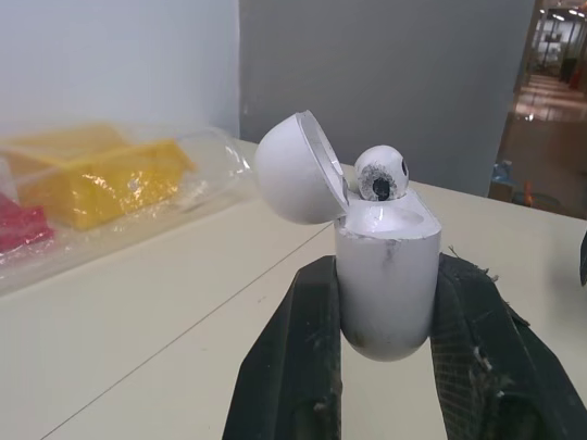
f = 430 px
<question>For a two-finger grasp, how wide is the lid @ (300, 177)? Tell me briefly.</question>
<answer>About 0.6in.</answer>
